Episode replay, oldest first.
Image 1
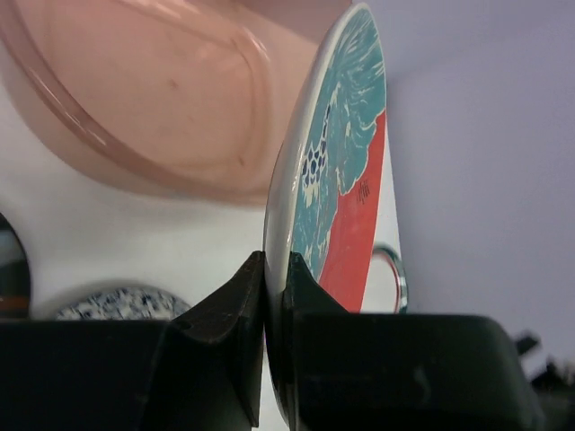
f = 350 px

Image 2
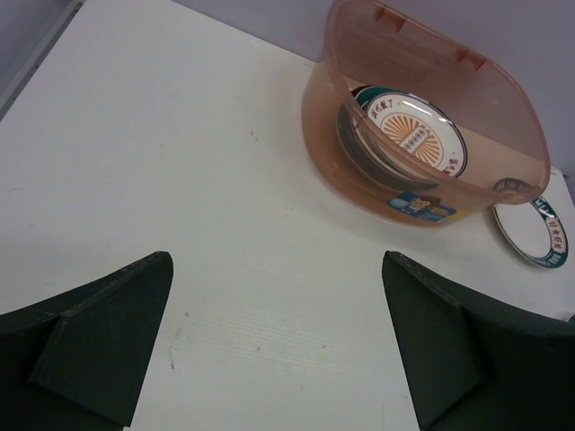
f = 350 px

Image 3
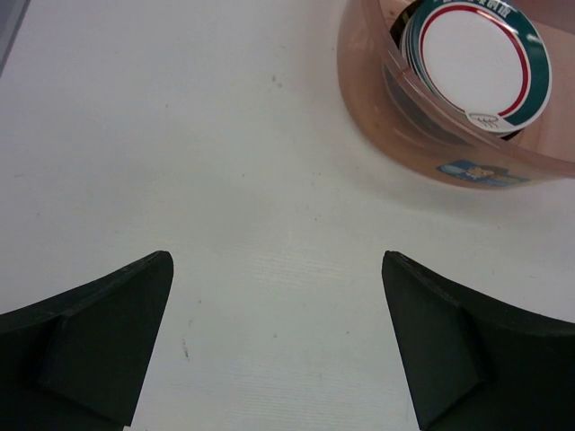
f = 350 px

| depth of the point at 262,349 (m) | 0.382 |
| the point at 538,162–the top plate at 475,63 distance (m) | 0.187 |
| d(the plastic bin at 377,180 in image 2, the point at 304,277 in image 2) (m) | 0.166 |
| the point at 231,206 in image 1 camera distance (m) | 0.489 |
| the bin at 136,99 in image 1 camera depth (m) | 0.405 |
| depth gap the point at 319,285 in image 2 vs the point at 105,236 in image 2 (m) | 0.074 |
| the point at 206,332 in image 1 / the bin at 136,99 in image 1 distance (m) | 0.409 |
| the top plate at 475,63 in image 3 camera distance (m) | 0.443 |
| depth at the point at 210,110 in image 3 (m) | 0.428 |
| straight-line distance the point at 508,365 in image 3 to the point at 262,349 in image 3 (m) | 0.345 |
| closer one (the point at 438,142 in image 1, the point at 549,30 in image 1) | point at 549,30 in image 1 |
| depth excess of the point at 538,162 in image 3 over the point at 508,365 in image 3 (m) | 0.261 |
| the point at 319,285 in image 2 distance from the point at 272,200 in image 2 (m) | 0.134 |
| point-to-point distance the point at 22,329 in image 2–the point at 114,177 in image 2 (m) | 0.399 |
